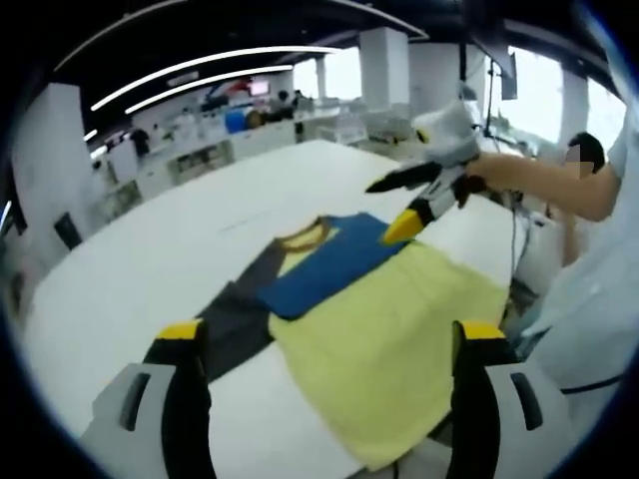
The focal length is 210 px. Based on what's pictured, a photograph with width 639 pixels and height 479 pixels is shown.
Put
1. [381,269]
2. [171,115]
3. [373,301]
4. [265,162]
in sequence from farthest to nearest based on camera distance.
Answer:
[171,115] → [265,162] → [381,269] → [373,301]

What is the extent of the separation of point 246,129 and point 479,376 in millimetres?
2656

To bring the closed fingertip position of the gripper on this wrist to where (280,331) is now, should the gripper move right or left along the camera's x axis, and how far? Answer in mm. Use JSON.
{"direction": "left", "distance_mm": 71}

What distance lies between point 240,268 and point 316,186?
38.4 cm

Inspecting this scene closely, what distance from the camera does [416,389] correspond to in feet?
0.651

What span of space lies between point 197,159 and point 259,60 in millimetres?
4119

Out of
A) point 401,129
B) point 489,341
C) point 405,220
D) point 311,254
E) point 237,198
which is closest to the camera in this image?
point 489,341

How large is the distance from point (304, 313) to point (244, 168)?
81.2 centimetres

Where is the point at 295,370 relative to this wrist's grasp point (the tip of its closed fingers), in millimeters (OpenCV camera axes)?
(-44, 132, 109)

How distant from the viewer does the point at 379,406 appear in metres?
0.188

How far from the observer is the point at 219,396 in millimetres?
195

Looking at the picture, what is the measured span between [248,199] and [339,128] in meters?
1.831

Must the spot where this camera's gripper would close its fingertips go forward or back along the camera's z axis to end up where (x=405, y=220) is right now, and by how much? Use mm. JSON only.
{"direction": "forward", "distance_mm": 84}

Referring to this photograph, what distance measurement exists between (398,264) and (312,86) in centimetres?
803.7

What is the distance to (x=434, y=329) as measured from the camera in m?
0.266

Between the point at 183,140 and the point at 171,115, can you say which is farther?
the point at 171,115

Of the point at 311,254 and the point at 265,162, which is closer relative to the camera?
the point at 311,254

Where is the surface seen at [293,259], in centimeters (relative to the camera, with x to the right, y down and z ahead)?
(-7.3, 5.5, 41.0)

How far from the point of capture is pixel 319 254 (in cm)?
41.5

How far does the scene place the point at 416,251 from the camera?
40.4 cm

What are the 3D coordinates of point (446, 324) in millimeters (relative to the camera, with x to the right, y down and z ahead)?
(180, 143, 269)

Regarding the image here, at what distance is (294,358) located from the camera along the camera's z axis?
0.811 ft

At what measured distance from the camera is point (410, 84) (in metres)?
3.804

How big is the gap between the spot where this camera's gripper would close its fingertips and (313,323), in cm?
19.3

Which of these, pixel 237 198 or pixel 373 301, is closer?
pixel 373 301

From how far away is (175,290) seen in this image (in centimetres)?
34.8

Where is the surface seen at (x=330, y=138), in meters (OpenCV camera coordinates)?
(0.006, -1.031, 2.171)
